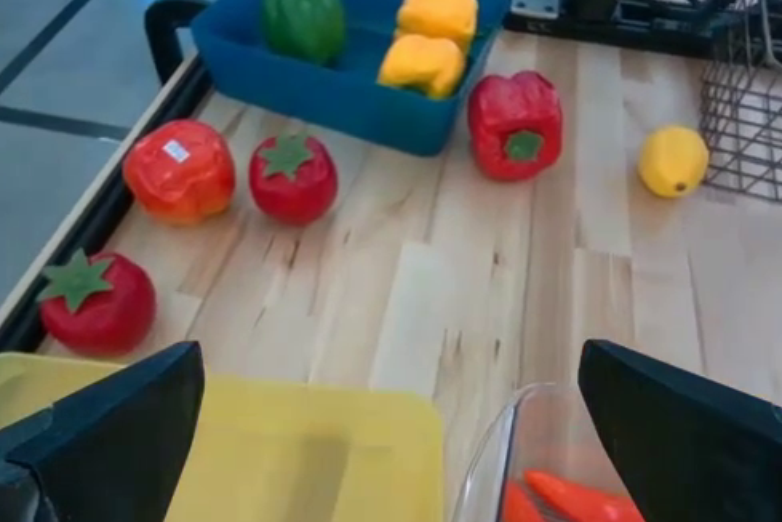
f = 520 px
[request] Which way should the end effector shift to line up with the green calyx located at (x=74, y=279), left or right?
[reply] Left
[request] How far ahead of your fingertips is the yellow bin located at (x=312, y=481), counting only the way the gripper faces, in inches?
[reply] Approximately 6.0 inches
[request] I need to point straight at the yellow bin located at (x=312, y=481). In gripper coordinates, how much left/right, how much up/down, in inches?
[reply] Left by 1.2 inches, then down by 6.5 inches
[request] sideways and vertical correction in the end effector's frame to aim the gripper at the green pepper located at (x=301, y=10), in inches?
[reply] Left by 2.0 inches, then up by 4.9 inches
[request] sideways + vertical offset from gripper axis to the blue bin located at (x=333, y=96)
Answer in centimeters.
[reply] Left by 2.1 centimeters, then up by 4.9 centimeters
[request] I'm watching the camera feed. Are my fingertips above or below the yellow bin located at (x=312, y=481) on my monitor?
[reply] Above
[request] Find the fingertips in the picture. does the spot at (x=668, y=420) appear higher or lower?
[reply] Lower
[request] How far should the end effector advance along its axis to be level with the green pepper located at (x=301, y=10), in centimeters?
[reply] Approximately 42.7 centimeters
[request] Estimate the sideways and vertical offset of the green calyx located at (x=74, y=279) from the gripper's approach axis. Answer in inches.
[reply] Left by 6.9 inches, then down by 2.1 inches
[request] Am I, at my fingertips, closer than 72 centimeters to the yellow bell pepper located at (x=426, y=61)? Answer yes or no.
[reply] Yes
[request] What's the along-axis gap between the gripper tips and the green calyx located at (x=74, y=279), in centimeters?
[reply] Approximately 19.6 centimeters
